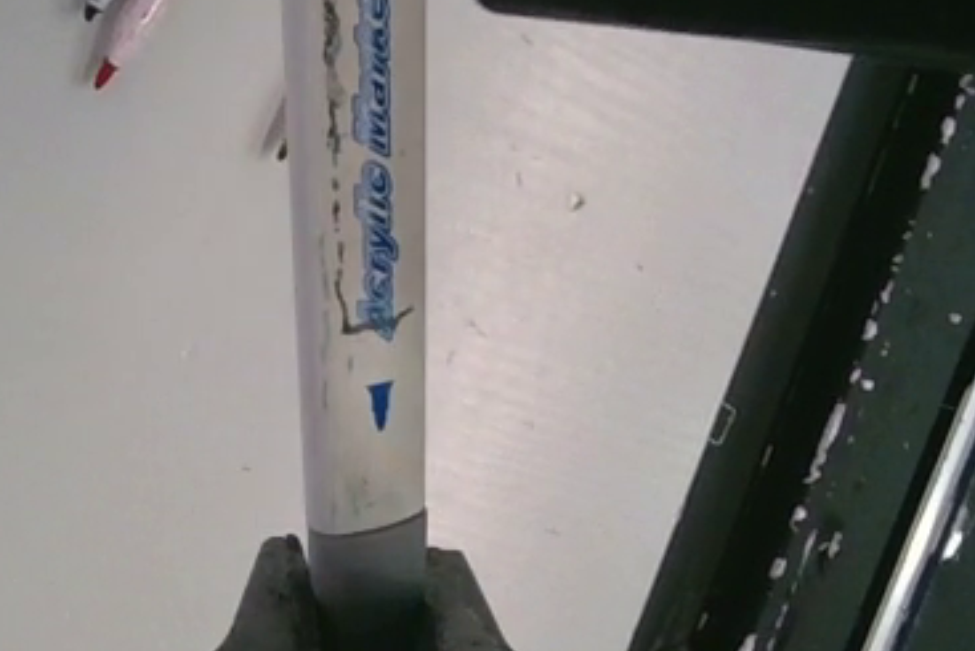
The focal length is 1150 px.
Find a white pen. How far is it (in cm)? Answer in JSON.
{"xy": [357, 357], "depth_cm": 10.5}
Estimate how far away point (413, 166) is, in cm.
10.1
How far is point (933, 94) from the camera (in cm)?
35.4
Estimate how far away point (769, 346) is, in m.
0.355
